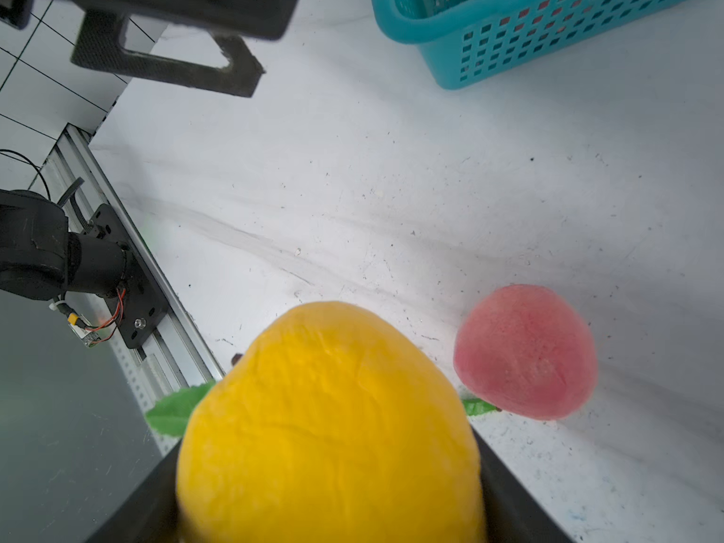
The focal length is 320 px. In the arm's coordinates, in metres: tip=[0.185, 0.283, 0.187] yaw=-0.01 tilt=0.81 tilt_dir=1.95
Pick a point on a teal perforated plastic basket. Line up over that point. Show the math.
Teal perforated plastic basket: pixel (538, 20)
Where the gripper would land: (329, 441)
Error right in the picture ≈ 0.105 m
Error up in the picture ≈ 0.218 m
Picture right, in the arm's axes = (cos(yaw), sin(yaw)) = (cos(-0.01), sin(-0.01)) = (1.000, -0.010)
Picture up, in the arm's axes = (-sin(yaw), cos(yaw)) = (0.010, 1.000)
Move = error right × picture right + error up × picture up = 0.105 × (1.000, -0.010) + 0.218 × (0.010, 1.000) = (0.107, 0.217) m
Target = tip + move = (0.185, 0.283) + (0.107, 0.217) = (0.292, 0.500) m
Distance to move = √(0.107² + 0.217²) = 0.242 m
Lined up before moving (within 0.02 m)? 0.242 ≥ 0.02, so no
